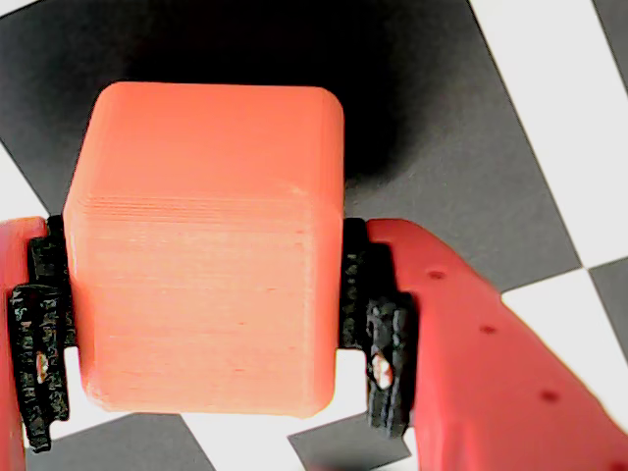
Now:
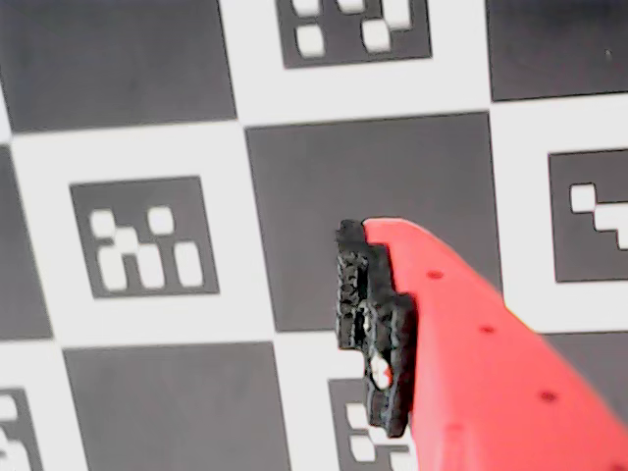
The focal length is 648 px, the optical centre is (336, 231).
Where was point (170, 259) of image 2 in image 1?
out of view
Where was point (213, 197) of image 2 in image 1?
out of view
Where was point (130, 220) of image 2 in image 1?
out of view
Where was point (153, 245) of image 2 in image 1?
out of view
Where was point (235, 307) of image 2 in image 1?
out of view
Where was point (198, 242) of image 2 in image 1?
out of view
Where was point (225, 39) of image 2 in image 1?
out of view
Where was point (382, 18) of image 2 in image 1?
out of view
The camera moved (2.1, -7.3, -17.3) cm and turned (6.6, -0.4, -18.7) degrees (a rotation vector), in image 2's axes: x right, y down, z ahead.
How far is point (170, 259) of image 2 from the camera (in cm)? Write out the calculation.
In image 1: out of view, so can't triangulate
Depth ≈ 18.9 cm
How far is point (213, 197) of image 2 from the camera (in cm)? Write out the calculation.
In image 1: out of view, so can't triangulate
Depth ≈ 18.1 cm
